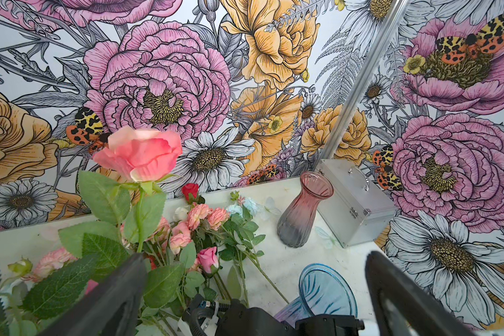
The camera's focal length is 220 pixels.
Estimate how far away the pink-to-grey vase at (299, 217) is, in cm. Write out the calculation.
Real span ≈ 23.0 cm
Endpoints: (286, 244), (321, 175)
Span in the image = √((321 - 286)² + (244 - 175)²) = 77 px
Distance from the camera = focal length · real span / span in the image = 220 · 23.0 / 77 = 65.7 cm
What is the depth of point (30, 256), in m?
0.492
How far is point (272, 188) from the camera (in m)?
0.920
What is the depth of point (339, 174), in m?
0.817
